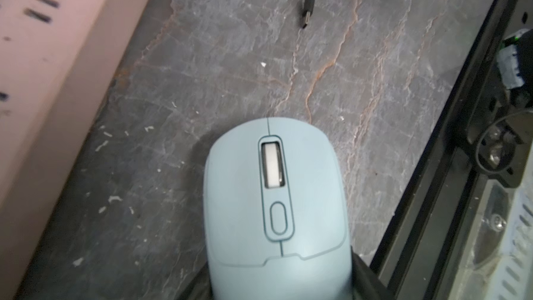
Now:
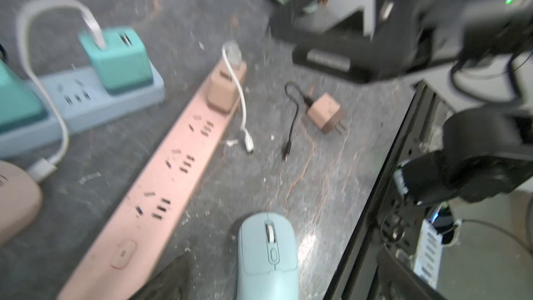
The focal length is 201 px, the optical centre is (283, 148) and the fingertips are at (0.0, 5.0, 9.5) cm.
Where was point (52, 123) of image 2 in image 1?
out of view
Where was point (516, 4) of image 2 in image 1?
out of view
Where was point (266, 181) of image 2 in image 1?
[266, 66]
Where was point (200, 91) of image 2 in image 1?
out of view
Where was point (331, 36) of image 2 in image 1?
out of view
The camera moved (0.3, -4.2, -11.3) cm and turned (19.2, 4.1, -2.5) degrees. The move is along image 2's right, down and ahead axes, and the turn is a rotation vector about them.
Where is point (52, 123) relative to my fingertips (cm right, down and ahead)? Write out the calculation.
In image 1: out of view, so can't triangulate
Depth by eye ≈ 16.7 cm
Right of the camera = (x - centre x) × depth / focal length = (52 - 283) × 16.7 / 201 = -19.2 cm
Down from the camera = (y - centre y) × depth / focal length = (123 - 148) × 16.7 / 201 = -2.1 cm
Offset = (right, down, depth) - fingertips = (-19.2, -2.1, 16.7) - (0.0, 5.0, 9.5) = (-19.2, -7.1, 7.2) cm
Would closing now pinch that exact spot? no
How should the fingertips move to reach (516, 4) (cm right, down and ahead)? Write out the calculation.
In image 1: out of view, so can't triangulate
Depth by eye ≈ 11.5 cm
Right of the camera ≈ 13.4 cm
Down from the camera ≈ -7.7 cm
Offset = (right, down, depth) - fingertips = (13.4, -7.7, 11.5) - (0.0, 5.0, 9.5) = (13.4, -12.7, 2.0) cm
Would closing now pinch that exact spot? no
